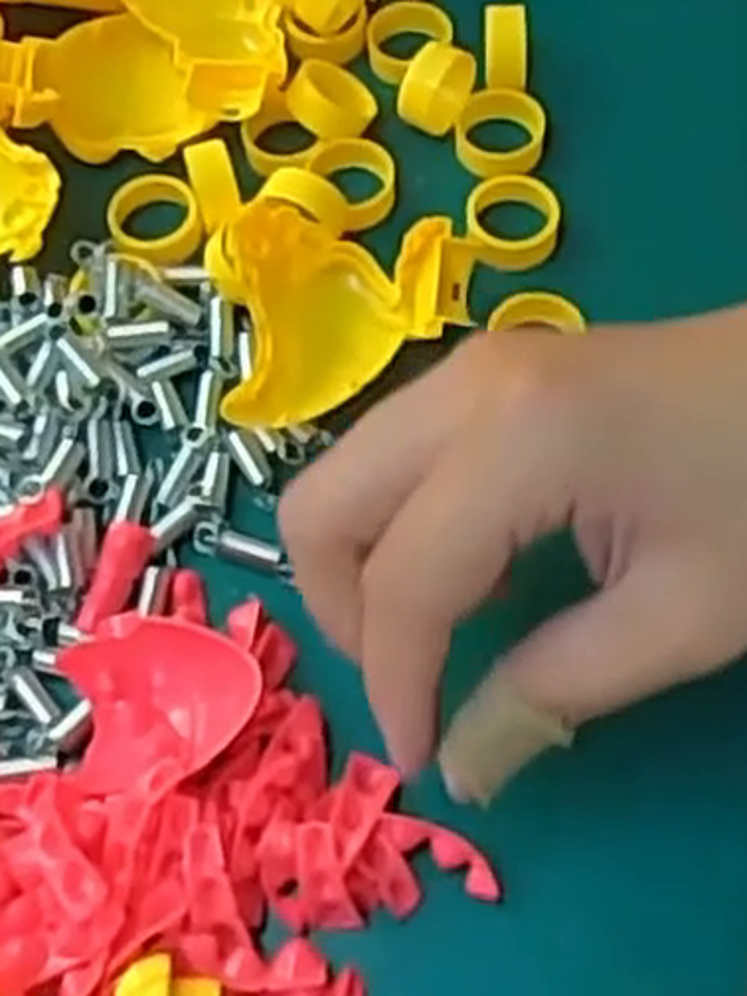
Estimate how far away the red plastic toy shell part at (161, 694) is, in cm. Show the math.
Opposite edges: (64, 675), (263, 675)
Actual size ≈ 4.4 cm
Apparent size = 263 - 64 = 199 px
Focal length ≈ 1440 px
Depth = focal length · actual size / apparent size = 1440 · 4.4 / 199 = 31.8 cm
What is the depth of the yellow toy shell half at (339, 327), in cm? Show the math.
Opposite edges: (208, 268), (471, 268)
Actual size ≈ 6.8 cm
Apparent size = 471 - 208 = 263 px
Depth = focal length · actual size / apparent size = 1440 · 6.8 / 263 = 37.2 cm
